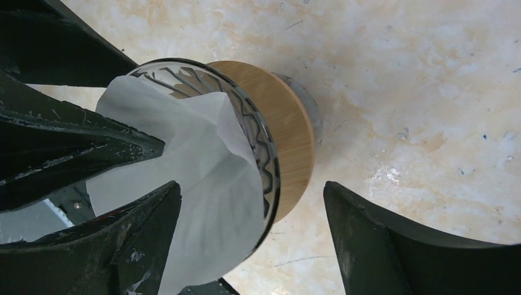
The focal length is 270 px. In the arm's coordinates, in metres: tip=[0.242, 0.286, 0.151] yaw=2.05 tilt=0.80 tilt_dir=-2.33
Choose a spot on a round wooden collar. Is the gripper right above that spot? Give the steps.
Round wooden collar: pixel (274, 98)
Going straight down, the gripper lands at: (253, 185)
Gap right in the image ≈ 0.004 m
Gap up in the image ≈ 0.050 m
Image right, in the arm's axes = (cos(yaw), sin(yaw)) = (cos(2.05), sin(2.05)) = (-0.461, 0.887)
Image up, in the arm's axes = (-sin(yaw), cos(yaw)) = (-0.887, -0.461)
Move = gap right × image right + gap up × image up = 0.004 × (-0.461, 0.887) + 0.050 × (-0.887, -0.461) = (-0.046, -0.020) m
New position = tip + move = (0.242, 0.286) + (-0.046, -0.020) = (0.196, 0.266) m
Distance to move = √((-0.046)² + (-0.020)²) = 0.050 m
Lined up (within 0.02 m)? 0.050 ≥ 0.02, so no
